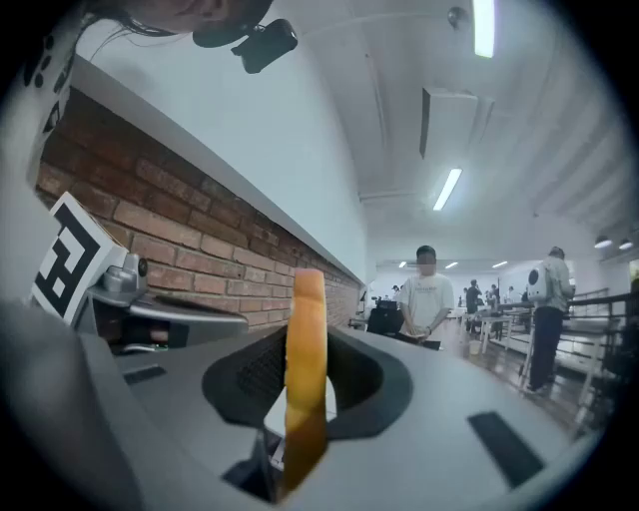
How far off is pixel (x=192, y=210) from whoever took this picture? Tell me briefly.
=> Seen from the camera, pixel (x=192, y=210) lies at a depth of 0.34m.
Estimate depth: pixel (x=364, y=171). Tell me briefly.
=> In camera coordinates, pixel (x=364, y=171) has a depth of 2.16m.
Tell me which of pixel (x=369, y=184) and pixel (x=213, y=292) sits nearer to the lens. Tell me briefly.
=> Of pixel (x=369, y=184) and pixel (x=213, y=292), nearest the camera position is pixel (x=213, y=292).
